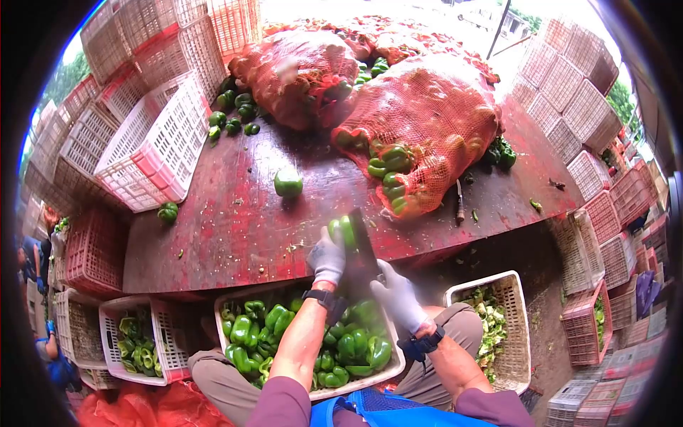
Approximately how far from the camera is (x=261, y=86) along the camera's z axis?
647 millimetres

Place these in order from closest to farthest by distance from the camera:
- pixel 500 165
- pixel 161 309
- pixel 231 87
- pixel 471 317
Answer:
pixel 471 317, pixel 161 309, pixel 500 165, pixel 231 87

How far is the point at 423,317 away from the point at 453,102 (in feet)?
2.044

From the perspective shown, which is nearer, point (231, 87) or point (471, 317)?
point (471, 317)

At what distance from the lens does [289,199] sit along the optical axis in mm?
596

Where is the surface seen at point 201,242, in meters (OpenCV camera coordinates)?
(-0.453, 0.044, 0.567)

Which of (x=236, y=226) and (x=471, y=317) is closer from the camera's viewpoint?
(x=471, y=317)

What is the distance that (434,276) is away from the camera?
95.1cm

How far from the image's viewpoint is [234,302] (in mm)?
567

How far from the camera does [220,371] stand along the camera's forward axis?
38.7 cm

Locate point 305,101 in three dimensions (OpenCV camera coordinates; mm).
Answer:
(-139, -408, 612)

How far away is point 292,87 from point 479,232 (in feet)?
2.460

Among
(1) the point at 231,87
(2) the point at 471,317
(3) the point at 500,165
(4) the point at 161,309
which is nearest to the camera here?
(2) the point at 471,317

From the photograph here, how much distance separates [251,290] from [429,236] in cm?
54.1

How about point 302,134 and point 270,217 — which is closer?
point 270,217

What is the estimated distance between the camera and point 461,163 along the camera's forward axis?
58.2cm

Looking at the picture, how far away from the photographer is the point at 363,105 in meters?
0.615

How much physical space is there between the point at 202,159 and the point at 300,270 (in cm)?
60.4

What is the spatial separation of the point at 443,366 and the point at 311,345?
0.816ft

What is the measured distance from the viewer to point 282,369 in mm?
292

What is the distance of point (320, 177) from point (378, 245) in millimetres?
280

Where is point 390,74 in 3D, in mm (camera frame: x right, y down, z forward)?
(151, -559, 642)

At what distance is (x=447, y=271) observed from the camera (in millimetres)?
949
